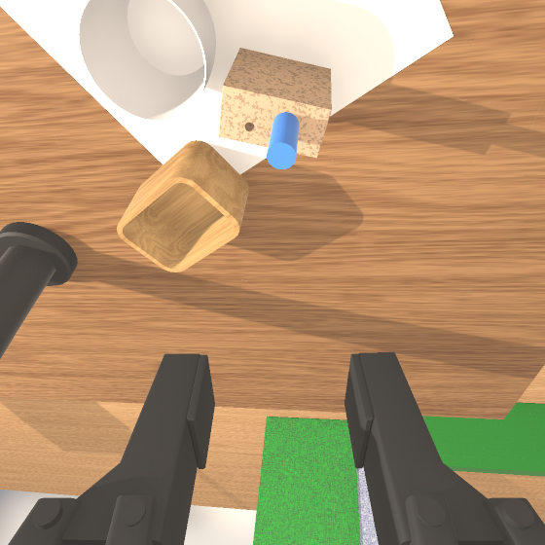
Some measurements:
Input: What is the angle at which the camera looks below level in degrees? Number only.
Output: 43
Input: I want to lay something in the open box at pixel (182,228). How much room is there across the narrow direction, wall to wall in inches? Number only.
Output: 2.6
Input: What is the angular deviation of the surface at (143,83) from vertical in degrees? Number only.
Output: 8
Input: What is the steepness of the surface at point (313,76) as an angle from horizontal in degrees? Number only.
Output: 90
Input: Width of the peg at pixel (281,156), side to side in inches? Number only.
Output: 0.7
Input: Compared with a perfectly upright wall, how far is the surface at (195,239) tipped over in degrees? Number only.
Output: 0
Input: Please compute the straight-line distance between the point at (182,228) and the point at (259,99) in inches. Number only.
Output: 8.1
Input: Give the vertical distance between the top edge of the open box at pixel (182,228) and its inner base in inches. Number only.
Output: 2.2
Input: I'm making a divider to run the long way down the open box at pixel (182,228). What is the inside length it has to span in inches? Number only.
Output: 3.7
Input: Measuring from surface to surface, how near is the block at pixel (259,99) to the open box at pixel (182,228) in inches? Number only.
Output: 2.1
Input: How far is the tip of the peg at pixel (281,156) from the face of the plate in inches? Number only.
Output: 1.6
